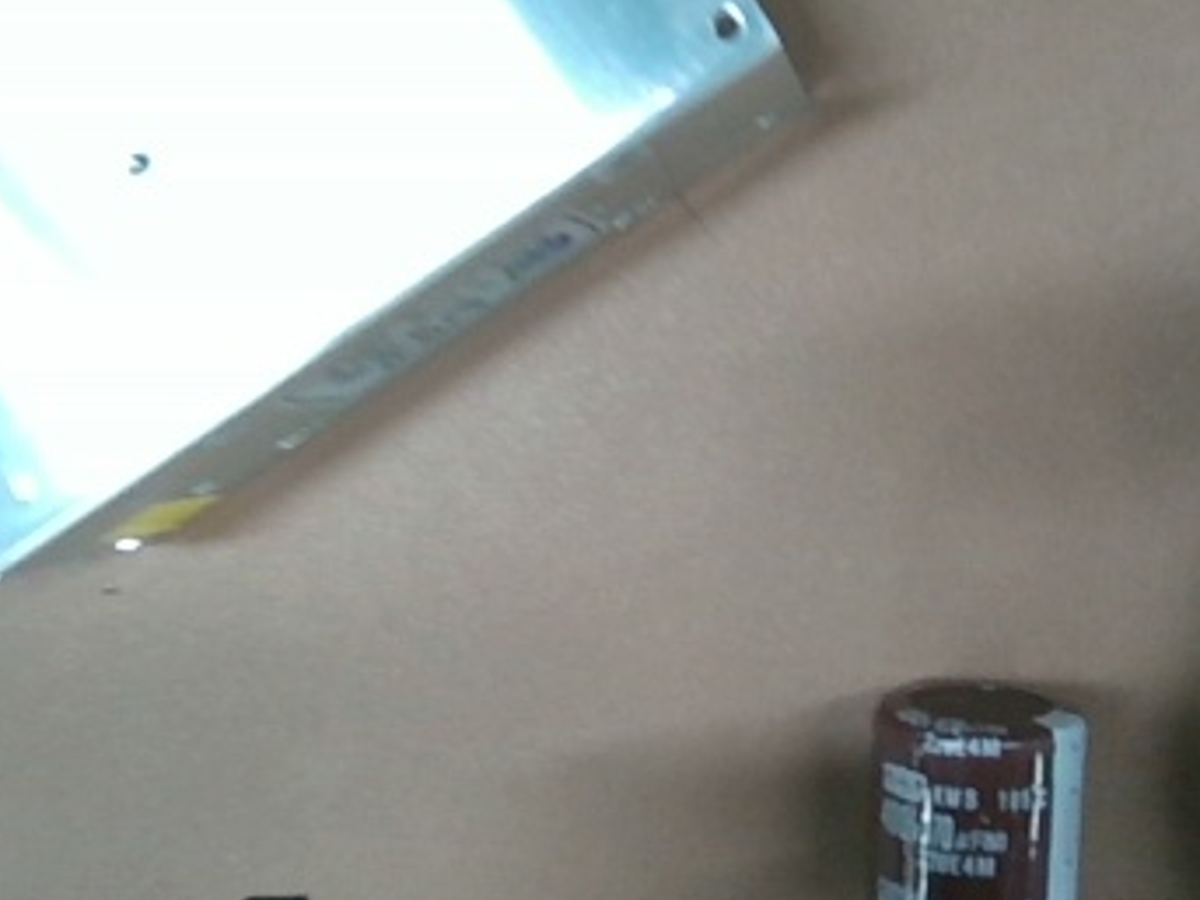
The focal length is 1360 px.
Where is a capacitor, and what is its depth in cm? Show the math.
Pixel: (977, 761)
Endpoints: (877, 866), (1077, 874)
Size in pixels = √((1077 - 877)² + (874 - 866)²) = 200 px
True size ≈ 2.7 cm
Depth = focal length × true size / size in pixels = 1360 × 2.7 / 200 = 18.4 cm
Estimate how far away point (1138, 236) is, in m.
0.201
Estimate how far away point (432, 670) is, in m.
0.217
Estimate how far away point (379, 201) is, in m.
0.173
